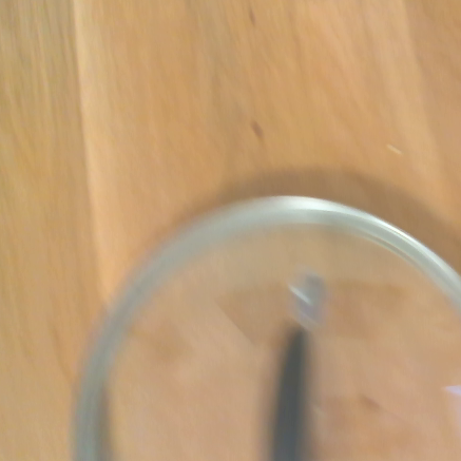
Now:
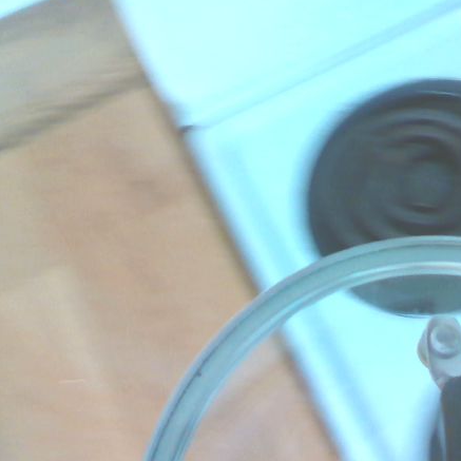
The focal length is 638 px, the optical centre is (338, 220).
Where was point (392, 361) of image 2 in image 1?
out of view
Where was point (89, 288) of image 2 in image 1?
[416, 32]
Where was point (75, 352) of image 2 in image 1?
[381, 110]
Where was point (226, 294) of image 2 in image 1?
out of view
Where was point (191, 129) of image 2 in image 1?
out of view
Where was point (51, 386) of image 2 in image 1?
[341, 143]
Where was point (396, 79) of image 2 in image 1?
out of view
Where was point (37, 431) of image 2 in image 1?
[311, 194]
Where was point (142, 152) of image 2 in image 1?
out of view
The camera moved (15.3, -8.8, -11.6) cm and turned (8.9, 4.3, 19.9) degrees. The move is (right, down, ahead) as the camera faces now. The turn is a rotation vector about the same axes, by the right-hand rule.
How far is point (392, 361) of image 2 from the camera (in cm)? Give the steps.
In image 1: out of view, so can't triangulate
Estimated depth ≈ 39.9 cm
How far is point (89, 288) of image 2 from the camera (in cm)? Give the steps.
In image 1: (416, 32)
Lens distortion: small
With the camera's turn undone = (416, 32) rotated by (-8.9, -4.3, -19.9) degrees = (317, 128)
Parallax in x = 317 − 89 = 228 px
Pixels from centre = 317 − 338 = -21 px
Depth = (focal length × move right − pixels from centre × move ahead) / parallax = (638 × 15.3 − (-21) × (-11.6)) / 228 = (9761.4 − 243.6) / 228 = 9517.8 / 228 = 41.7 cm
